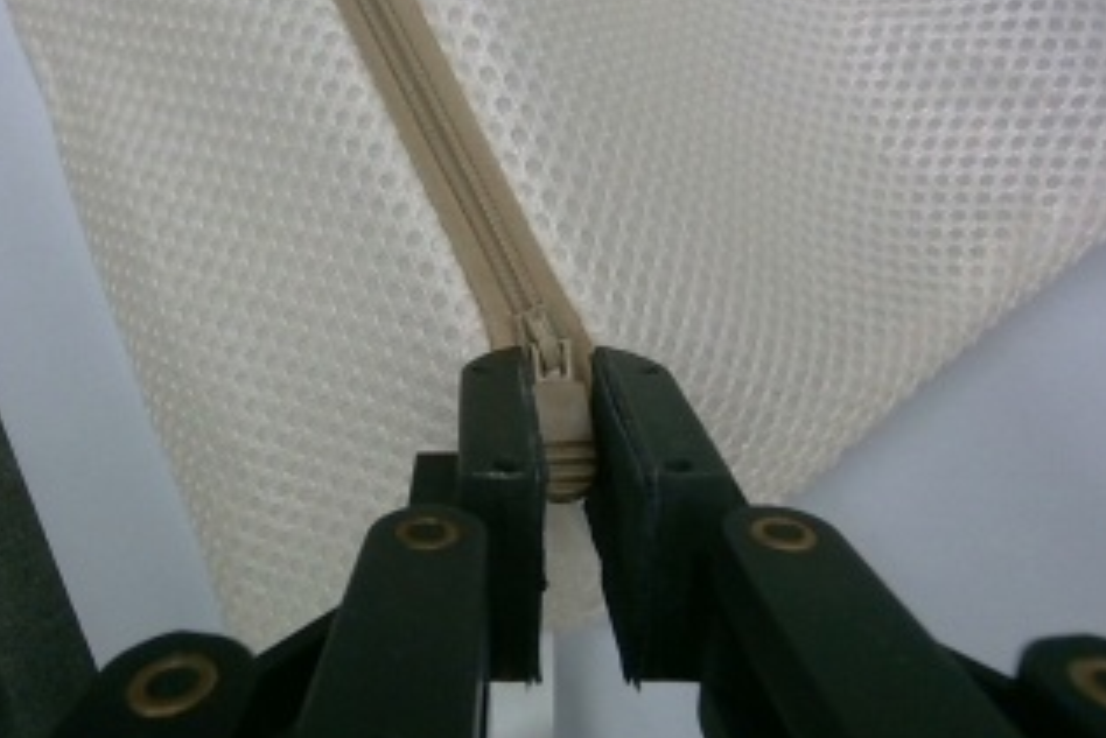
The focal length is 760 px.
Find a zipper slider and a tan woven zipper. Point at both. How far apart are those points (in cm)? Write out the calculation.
Zipper slider: pixel (561, 400), depth ≈ 9.7 cm
Tan woven zipper: pixel (533, 320), depth ≈ 10.4 cm
Gap in the image plane ≈ 1.1 cm
Depth gap = 10.4 - 9.7 = 0.7 cm
Distance = √(gap in the image plane² + depth gap²) = √(1.1² + 0.7²) = 1.3 cm
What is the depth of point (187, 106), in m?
0.139
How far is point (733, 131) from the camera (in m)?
0.152
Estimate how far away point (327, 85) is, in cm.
12.7
